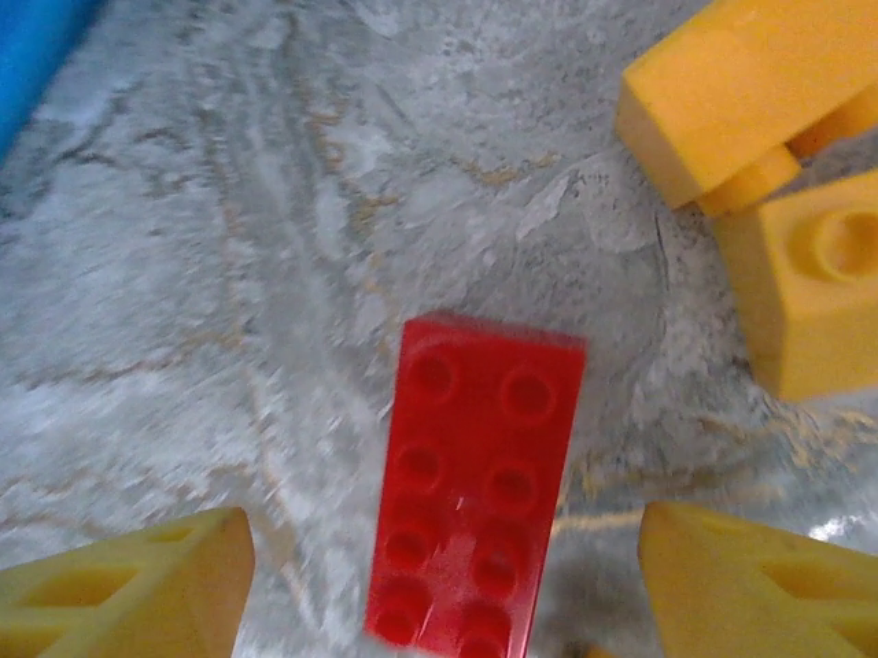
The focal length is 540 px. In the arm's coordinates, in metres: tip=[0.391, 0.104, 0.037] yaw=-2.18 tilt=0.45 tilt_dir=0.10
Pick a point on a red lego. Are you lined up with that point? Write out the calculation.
Red lego: pixel (478, 481)
Spot straight below the gripper: (452, 524)
Offset right in the picture ≈ 0.005 m
Offset up in the picture ≈ 0.008 m
Picture right, in the arm's axes = (cos(yaw), sin(yaw)) = (cos(-2.18), sin(-2.18)) = (-0.572, -0.820)
Picture up, in the arm's axes = (-sin(yaw), cos(yaw)) = (0.820, -0.572)
Move = offset right · picture right + offset up · picture up = 0.005 · (-0.572, -0.820) + 0.008 · (0.820, -0.572) = (0.004, -0.009) m
Target = tip + move = (0.391, 0.104) + (0.004, -0.009) = (0.395, 0.095) m
Distance to move = √(0.004² + (-0.009)²) = 0.010 m
Lined up (within 0.02 m)? 0.010 < 0.02, so yes
